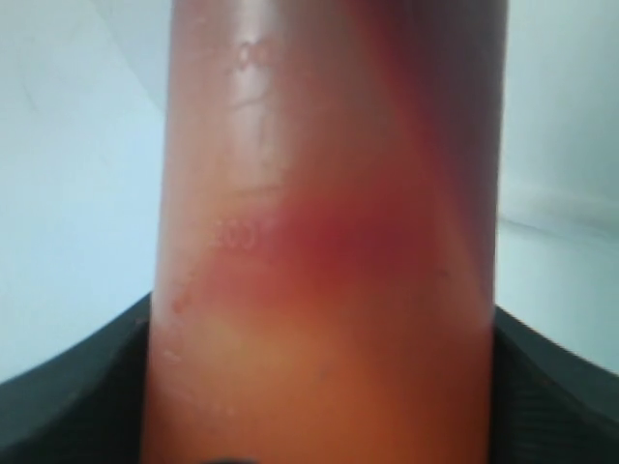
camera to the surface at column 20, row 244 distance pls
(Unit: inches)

14.7 inches.

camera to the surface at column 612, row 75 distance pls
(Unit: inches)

7.1 inches.

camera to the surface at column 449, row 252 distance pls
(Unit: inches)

3.1 inches.

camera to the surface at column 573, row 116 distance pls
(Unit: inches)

7.8 inches.

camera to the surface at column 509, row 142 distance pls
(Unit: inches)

8.7 inches.

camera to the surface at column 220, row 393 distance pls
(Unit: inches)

3.0 inches.

